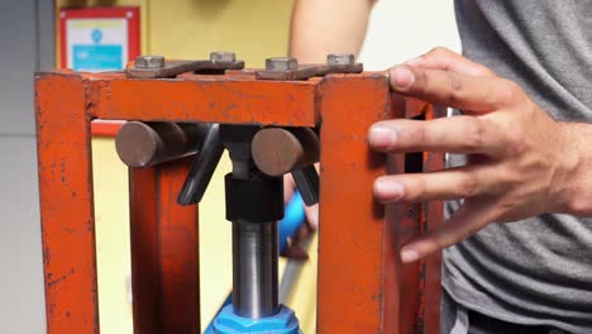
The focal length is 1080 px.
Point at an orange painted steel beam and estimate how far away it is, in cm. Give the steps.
Location: (203, 100)
Endpoints: (89, 95), (314, 105)
Apparent size = sqrt((314 - 89)^2 + (105 - 95)^2) = 225 px
Physical size: about 13.2 cm
Distance = focal length * physical size / apparent size = 1080 * 13.2 / 225 = 63.4 cm
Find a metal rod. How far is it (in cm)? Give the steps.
Location: (254, 268)
Endpoints: (254, 223), (256, 318)
Apparent size = sqrt((256 - 254)^2 + (318 - 223)^2) = 95 px
Physical size: about 6.4 cm
Distance = focal length * physical size / apparent size = 1080 * 6.4 / 95 = 72.8 cm
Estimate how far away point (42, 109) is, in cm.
65.4
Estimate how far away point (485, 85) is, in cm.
66.2
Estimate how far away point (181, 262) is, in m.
0.824
